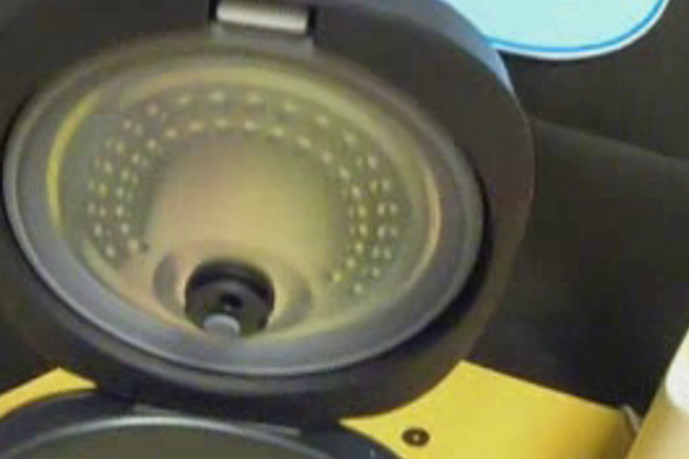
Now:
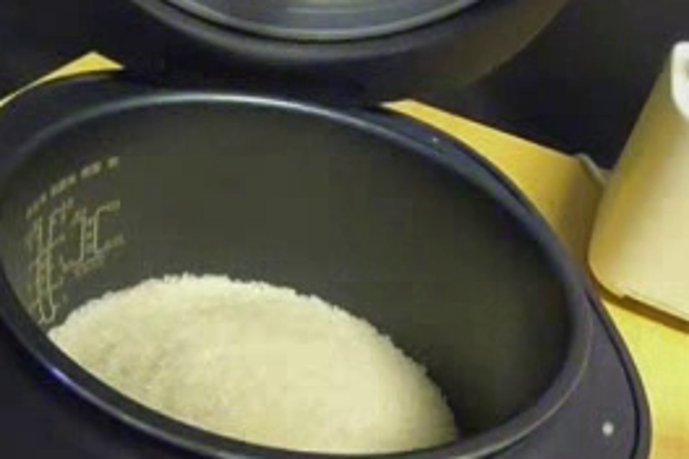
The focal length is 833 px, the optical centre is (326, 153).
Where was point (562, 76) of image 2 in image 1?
[615, 324]
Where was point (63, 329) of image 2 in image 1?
out of view
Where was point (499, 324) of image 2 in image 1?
out of view
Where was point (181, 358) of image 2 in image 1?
out of view
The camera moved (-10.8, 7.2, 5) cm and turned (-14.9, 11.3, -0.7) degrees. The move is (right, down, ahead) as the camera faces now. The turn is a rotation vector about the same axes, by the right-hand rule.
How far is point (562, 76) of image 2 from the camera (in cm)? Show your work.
In image 1: (615, 324)
Lens distortion: too large to triangulate
Estimated depth ≈ 80.3 cm
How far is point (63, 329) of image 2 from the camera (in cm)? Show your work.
In image 1: out of view, so can't triangulate
Estimated depth ≈ 32.1 cm
